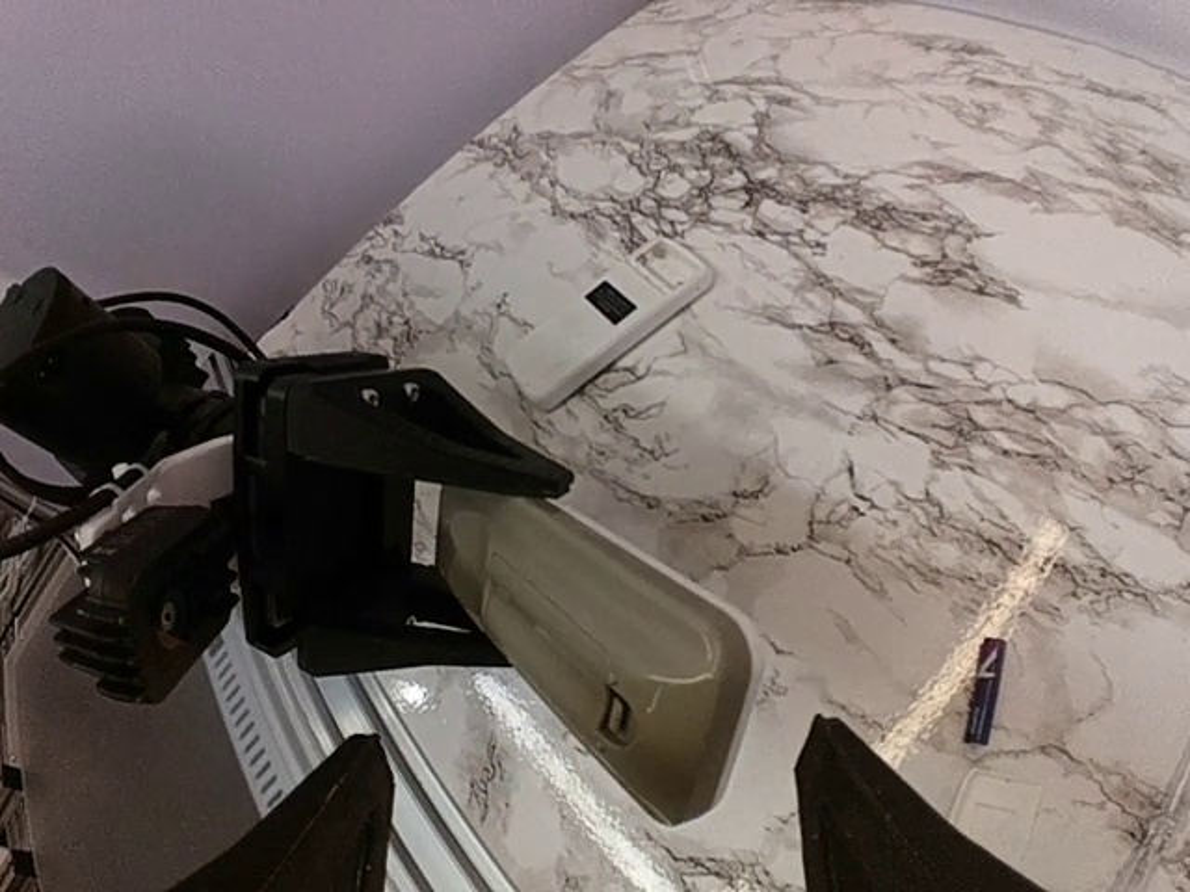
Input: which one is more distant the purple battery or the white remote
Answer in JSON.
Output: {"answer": "white remote"}
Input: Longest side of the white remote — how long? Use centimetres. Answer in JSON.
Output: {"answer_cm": 13.2}
